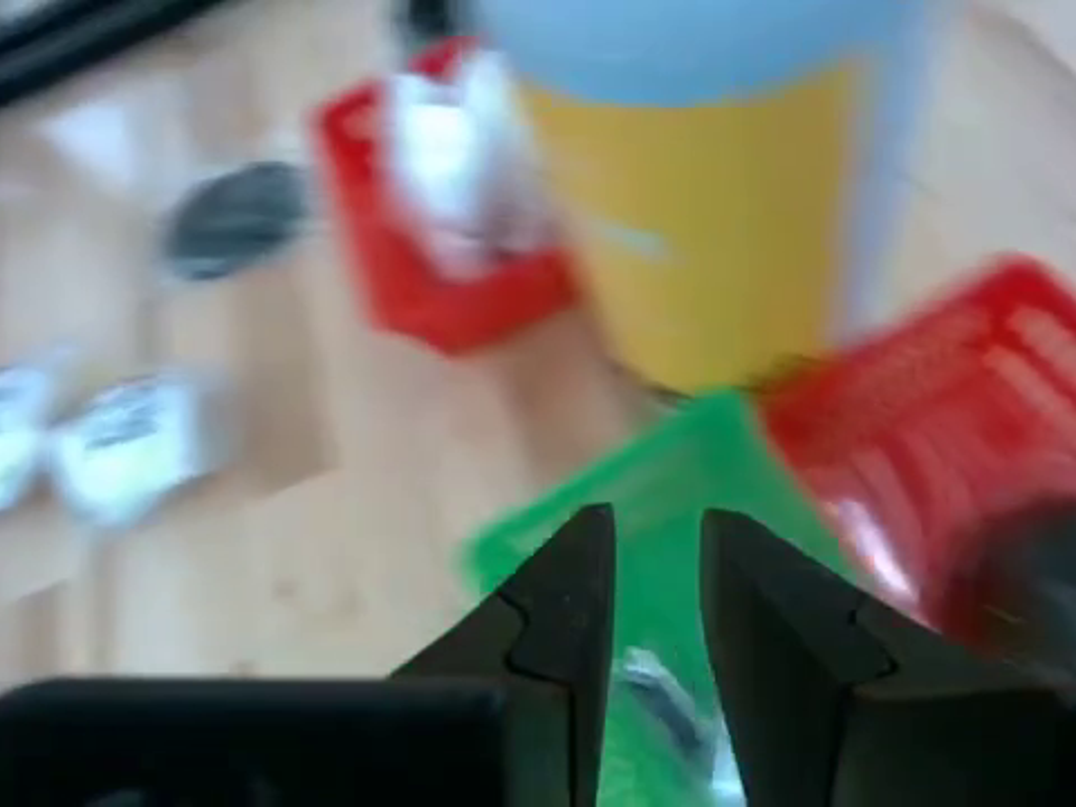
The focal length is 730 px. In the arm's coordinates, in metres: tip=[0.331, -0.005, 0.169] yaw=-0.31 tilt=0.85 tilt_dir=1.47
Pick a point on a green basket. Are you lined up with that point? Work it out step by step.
Green basket: at (700, 467)
Going straight down, the gripper lands at: (731, 673)
Offset right in the image ≈ -0.005 m
Offset up in the image ≈ 0.071 m
Image right, in the arm's axes = (cos(yaw), sin(yaw)) = (cos(-0.31), sin(-0.31)) = (0.952, -0.305)
Image up, in the arm's axes = (-sin(yaw), cos(yaw)) = (0.305, 0.952)
Move = offset right × image right + offset up × image up = -0.005 × (0.952, -0.305) + 0.071 × (0.305, 0.952) = (0.017, 0.069) m
New position = tip + move = (0.331, -0.005) + (0.017, 0.069) = (0.348, 0.064) m
Distance to move = √(0.017² + 0.069²) = 0.071 m
Lined up (within 0.02 m)? 0.071 ≥ 0.02, so no
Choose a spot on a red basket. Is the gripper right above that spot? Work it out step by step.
Red basket: at (456, 314)
Going straight down, the gripper lands at: (731, 673)
Offset right in the image ≈ -0.103 m
Offset up in the image ≈ 0.144 m
Image right, in the arm's axes = (cos(yaw), sin(yaw)) = (cos(-0.31), sin(-0.31)) = (0.952, -0.305)
Image up, in the arm's axes = (-sin(yaw), cos(yaw)) = (0.305, 0.952)
Move = offset right × image right + offset up × image up = -0.103 × (0.952, -0.305) + 0.144 × (0.305, 0.952) = (-0.054, 0.169) m
New position = tip + move = (0.331, -0.005) + (-0.054, 0.169) = (0.277, 0.164) m
Distance to move = √((-0.054)² + 0.169²) = 0.177 m
Lined up (within 0.02 m)? 0.177 ≥ 0.02, so no
